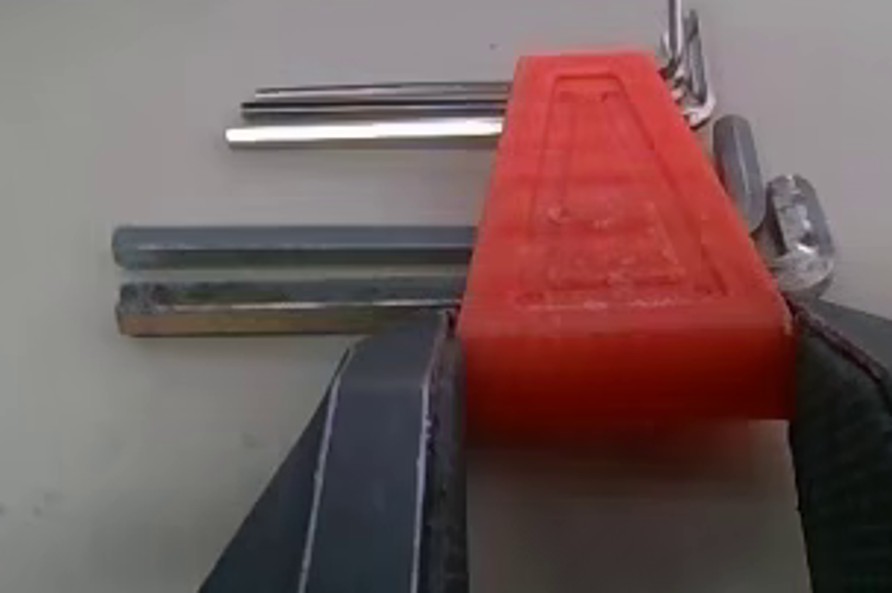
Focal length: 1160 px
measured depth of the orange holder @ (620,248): 10 centimetres.
